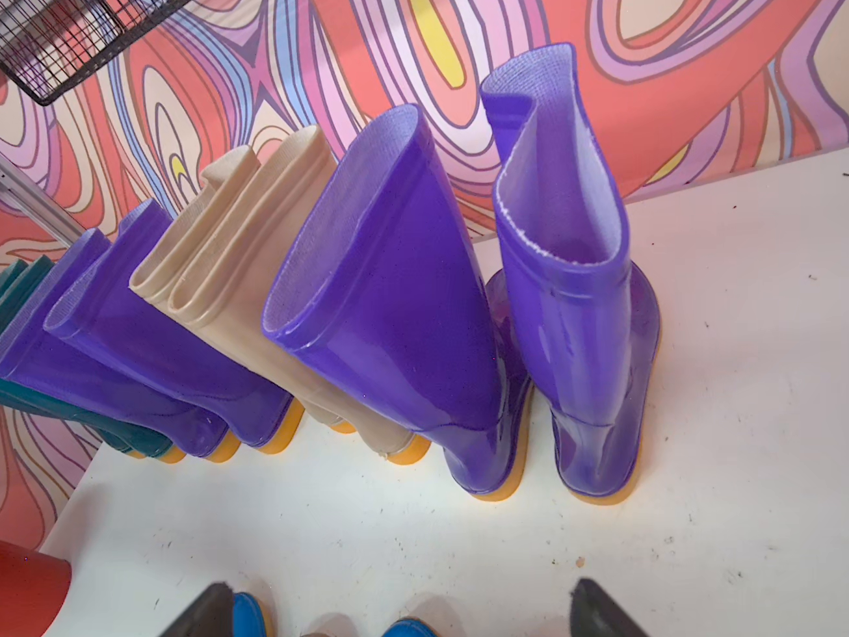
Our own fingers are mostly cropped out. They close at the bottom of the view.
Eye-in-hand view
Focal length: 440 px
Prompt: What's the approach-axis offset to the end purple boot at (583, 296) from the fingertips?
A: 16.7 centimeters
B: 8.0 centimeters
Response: B

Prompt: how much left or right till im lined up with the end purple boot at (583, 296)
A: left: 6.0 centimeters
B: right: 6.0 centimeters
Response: B

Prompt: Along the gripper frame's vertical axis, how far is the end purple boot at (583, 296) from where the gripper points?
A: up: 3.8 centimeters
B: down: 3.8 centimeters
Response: A

